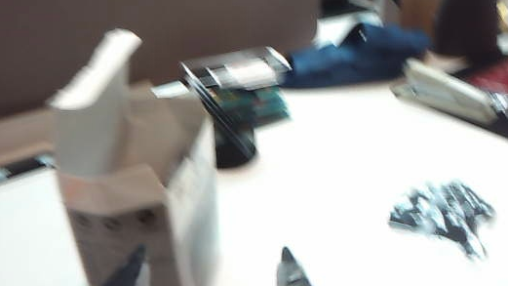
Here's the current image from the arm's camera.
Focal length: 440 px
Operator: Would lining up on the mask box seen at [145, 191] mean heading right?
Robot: no
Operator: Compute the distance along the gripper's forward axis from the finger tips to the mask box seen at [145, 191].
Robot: About 0.163 meters.
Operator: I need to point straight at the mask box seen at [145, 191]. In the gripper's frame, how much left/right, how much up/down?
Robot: Left: 0.067 meters and down: 0.130 meters.
